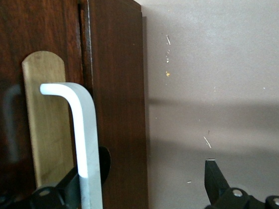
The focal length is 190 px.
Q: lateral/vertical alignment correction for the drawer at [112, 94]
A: 3.8 cm left, 5.7 cm up
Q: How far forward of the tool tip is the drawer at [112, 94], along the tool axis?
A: 3.2 cm
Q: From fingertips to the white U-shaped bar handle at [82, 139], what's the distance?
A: 6.9 cm
